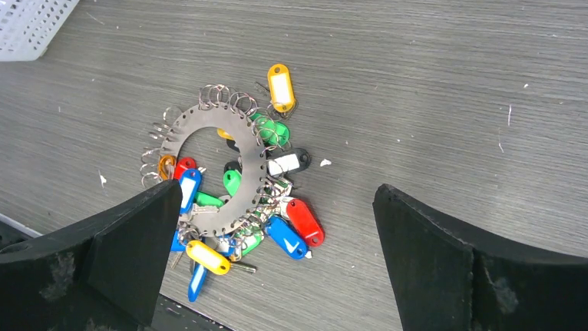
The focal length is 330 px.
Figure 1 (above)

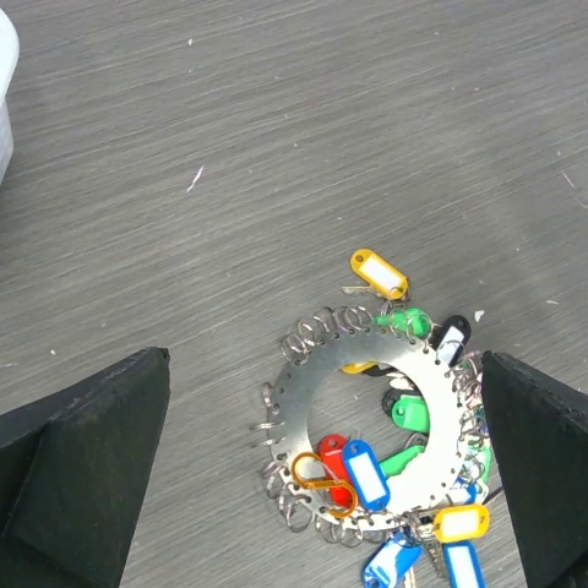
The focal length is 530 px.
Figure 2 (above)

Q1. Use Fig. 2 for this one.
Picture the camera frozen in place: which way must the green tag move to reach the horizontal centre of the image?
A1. Left.

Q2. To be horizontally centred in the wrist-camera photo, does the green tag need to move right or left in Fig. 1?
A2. Right.

